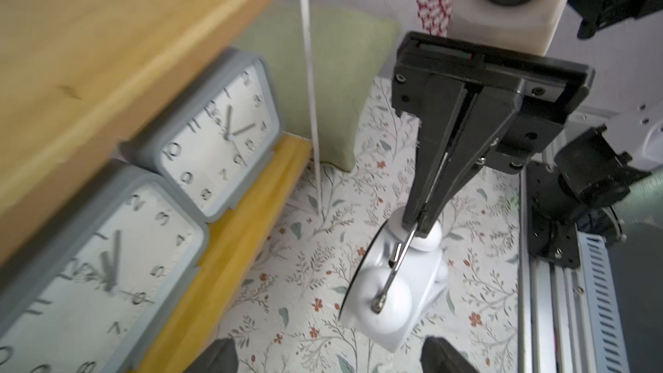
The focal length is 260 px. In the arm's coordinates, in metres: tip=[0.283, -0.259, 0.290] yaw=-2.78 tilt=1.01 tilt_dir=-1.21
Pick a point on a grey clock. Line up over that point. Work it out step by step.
Grey clock: pixel (208, 143)
Going straight down, the gripper lands at: (335, 366)
Gap right in the picture ≈ -0.104 m
Gap up in the picture ≈ 0.144 m
Picture right, in the arm's axes = (cos(yaw), sin(yaw)) = (cos(-2.78), sin(-2.78)) = (-0.935, -0.354)
Picture up, in the arm's axes = (-sin(yaw), cos(yaw)) = (0.354, -0.935)
Move = gap right · picture right + gap up · picture up = -0.104 · (-0.935, -0.354) + 0.144 · (0.354, -0.935) = (0.148, -0.098) m
New position = tip + move = (0.283, -0.259) + (0.148, -0.098) = (0.431, -0.357) m
Length of the move = √(0.148² + (-0.098)²) = 0.178 m
Lined up to begin with (within 0.02 m)? 0.178 ≥ 0.02, so no
